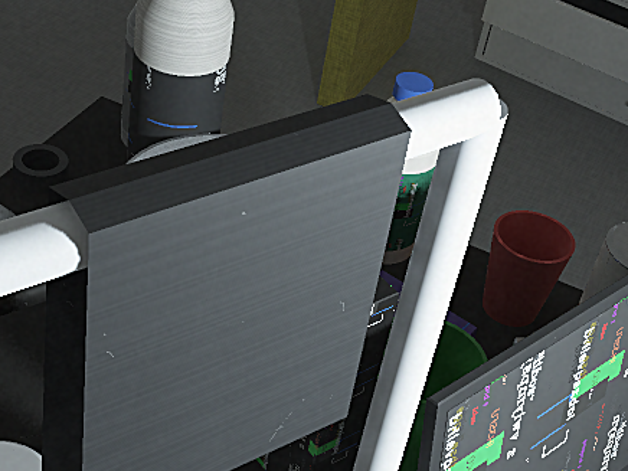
Compared with the spot at pixel <539, 451>, is the cup located at <519, 275> farther from the camera? True or false?

true

Does the spot at pixel <490, 137> or the spot at pixel <141, 310> sit farther from the camera? Tell me briefly.

The spot at pixel <490, 137>, it's more distant.

Depth order question: does the spot at pixel <625, 206> come after the spot at pixel <470, 350> going away from the camera? True or false?

true

What's the distance from my viewpoint to the spot at pixel <362, 323>? A rough figure will do. Tell me briefly.

It's 50cm away.

distance camera the spot at pixel <379, 311>
A rough figure will do. Tell me briefly.

Somewhere near 70cm.

How far is the spot at pixel <625, 206> located from the spot at pixel <539, 451>? A rough figure will do. Tell me briefly.

Looks like 191cm.

need distance the spot at pixel <362, 323> to the cup located at <519, 275>
A rough figure will do. Tell me briefly.

About 47cm.

